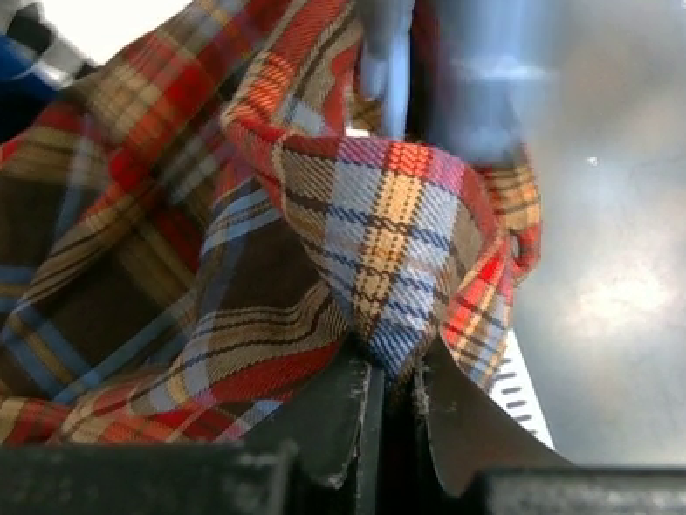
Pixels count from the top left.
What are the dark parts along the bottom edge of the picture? They are the jaws of the gripper.
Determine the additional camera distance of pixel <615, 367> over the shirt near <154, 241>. 0.194 metres
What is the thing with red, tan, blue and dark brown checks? It is a piece of plaid fabric.
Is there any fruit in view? No, there isn't.
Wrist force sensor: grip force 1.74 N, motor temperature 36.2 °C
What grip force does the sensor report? The reported grip force is 1.74 N.
